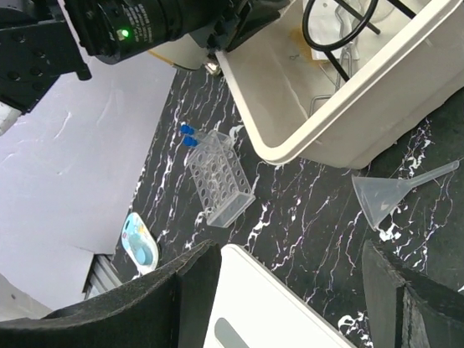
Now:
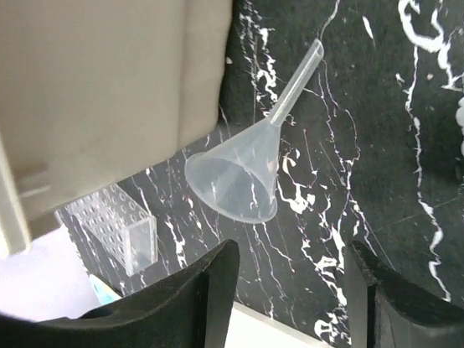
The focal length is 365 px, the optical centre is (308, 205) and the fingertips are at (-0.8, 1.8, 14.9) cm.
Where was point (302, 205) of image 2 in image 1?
[389, 236]
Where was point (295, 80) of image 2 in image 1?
[433, 172]
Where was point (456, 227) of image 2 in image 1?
out of view
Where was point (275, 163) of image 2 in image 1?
[395, 204]
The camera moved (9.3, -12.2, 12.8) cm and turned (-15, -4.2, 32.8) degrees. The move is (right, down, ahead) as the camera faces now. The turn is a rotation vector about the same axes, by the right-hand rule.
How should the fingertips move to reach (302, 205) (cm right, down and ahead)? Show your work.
Match in image 1: (389, 236)
Lens distortion: small
Without the rotation = (389, 236) rotated by (15, 4.2, -32.8) degrees = (396, 85)
Shift in y = 85 - 205 = -120 px
Pixels from centre = 85 - 205 = -120 px
Depth = (focal length * move down - pixels from centre * move ahead) / shift = (365 * (-12.2) - (-120) * 12.8) / (-120) = (-4453 - (-1536)) / (-120) = -2917 / (-120) = 24.3 cm
Right of the camera = (x - centre x) * depth / focal length = (302 - 308) * 24.3 / 365 = -0.4 cm
Down from the camera = (y - centre y) * depth / focal length = (205 - 205) * 24.3 / 365 = 0.0 cm
From the fingertips = (right, down, depth) - fingertips = (-0.4, 0.0, 24.3) - (-0.8, 1.8, 14.9) = (0.4, -1.8, 9.4) cm
Between the fingers? no
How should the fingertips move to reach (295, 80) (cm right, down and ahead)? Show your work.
Match in image 1: (433, 172)
Lens distortion: small
Without the rotation = (433, 172) rotated by (15, 4.2, -32.8) degrees = (403, -6)
Shift in x = 403 - 295 = 108 px
Pixels from centre = 403 - 308 = 95 px
Depth = (focal length * move right - pixels from centre * move ahead) / shift = (365 * 9.3 - 95 * 12.8) / 108 = (3394.5 - 1216) / 108 = 2178.5 / 108 = 20.2 cm
Right of the camera = (x - centre x) * depth / focal length = (295 - 308) * 20.2 / 365 = -0.7 cm
Down from the camera = (y - centre y) * depth / focal length = (80 - 205) * 20.2 / 365 = -6.9 cm
From the fingertips = (right, down, depth) - fingertips = (-0.7, -6.9, 20.2) - (-0.8, 1.8, 14.9) = (0.1, -8.7, 5.3) cm
Between the fingers? no
